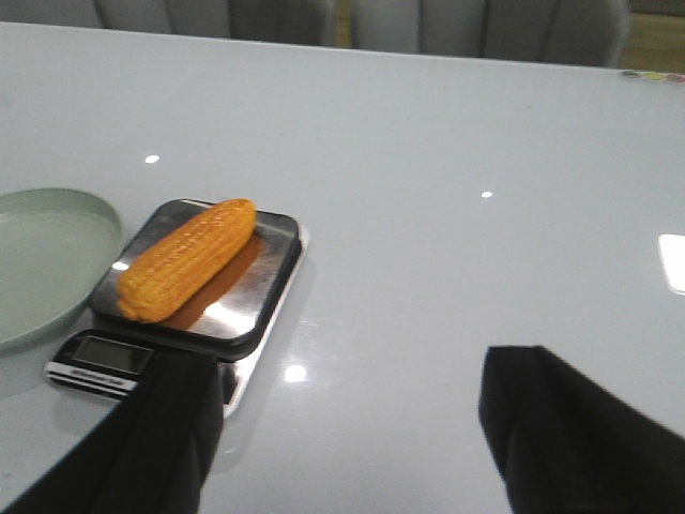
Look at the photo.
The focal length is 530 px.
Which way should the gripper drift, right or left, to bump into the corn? left
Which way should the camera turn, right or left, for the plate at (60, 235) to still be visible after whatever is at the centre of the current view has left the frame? left
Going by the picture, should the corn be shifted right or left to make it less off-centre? right
